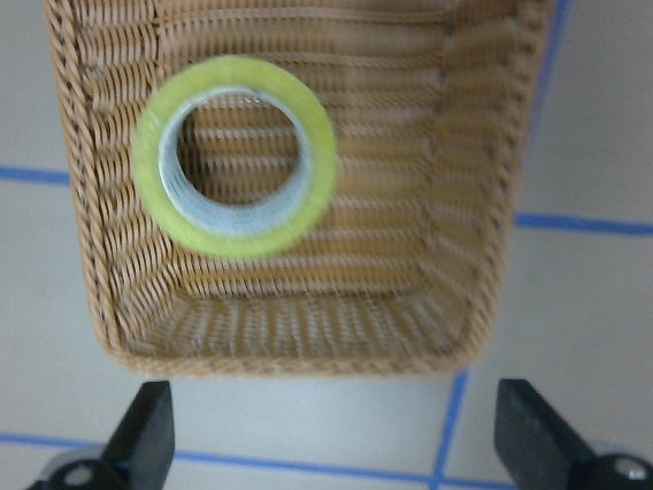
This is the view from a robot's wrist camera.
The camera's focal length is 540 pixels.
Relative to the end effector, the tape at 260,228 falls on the left.
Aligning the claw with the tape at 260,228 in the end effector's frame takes 3.5 cm to the left and 2.5 cm up.
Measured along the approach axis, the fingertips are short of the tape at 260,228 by 15.8 cm.
